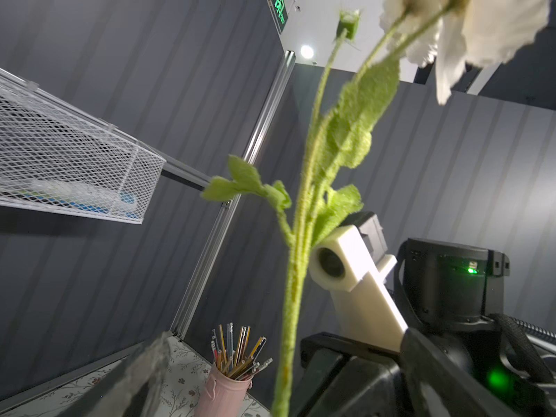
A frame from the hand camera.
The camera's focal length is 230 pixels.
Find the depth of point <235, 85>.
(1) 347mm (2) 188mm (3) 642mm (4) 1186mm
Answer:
(3)
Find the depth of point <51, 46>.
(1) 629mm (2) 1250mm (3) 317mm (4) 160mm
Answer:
(3)
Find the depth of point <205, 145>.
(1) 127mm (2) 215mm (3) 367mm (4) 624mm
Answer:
(4)
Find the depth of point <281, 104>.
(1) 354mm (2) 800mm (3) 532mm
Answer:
(2)
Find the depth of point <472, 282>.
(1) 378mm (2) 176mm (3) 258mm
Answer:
(2)
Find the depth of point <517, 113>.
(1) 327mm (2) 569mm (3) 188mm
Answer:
(2)
